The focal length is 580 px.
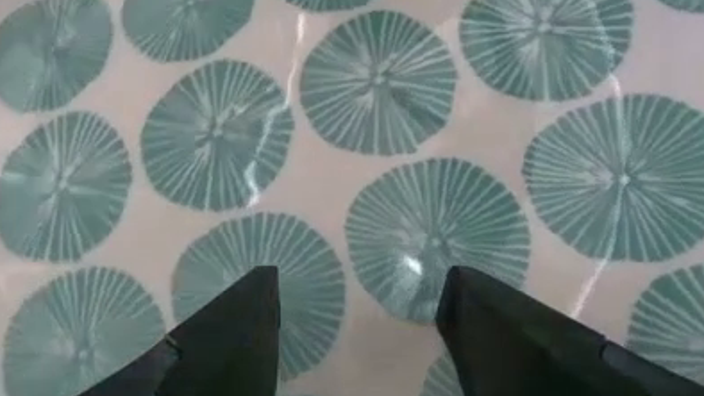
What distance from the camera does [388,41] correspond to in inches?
4.77

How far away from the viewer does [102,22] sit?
0.137 metres

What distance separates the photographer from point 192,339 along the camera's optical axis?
0.073m

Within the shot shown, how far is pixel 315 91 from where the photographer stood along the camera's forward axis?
12.0cm

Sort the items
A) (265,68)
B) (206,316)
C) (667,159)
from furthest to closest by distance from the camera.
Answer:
(265,68) → (667,159) → (206,316)

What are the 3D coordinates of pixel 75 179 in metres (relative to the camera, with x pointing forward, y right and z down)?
(0.123, -0.061, -0.004)

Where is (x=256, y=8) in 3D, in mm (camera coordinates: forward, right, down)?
(130, -22, -43)

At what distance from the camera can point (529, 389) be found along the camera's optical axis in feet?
0.253

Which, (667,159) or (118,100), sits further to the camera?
(118,100)

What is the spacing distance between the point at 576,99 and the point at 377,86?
38mm

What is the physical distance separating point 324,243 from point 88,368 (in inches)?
2.00

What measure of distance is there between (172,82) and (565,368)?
0.099 metres

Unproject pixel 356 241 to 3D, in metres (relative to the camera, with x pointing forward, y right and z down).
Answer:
(0.109, 0.001, 0.008)

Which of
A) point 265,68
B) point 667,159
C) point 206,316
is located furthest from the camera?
point 265,68

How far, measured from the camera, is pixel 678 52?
10.9cm

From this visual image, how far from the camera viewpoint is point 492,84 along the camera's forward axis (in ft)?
0.375

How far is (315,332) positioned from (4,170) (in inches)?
3.22

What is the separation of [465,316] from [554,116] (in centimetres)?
4.1

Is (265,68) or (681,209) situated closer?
(681,209)

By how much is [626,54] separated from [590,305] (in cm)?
4.8

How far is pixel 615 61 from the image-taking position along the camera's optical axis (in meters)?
0.111

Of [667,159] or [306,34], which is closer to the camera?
[667,159]

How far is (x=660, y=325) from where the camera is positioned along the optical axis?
0.310 ft
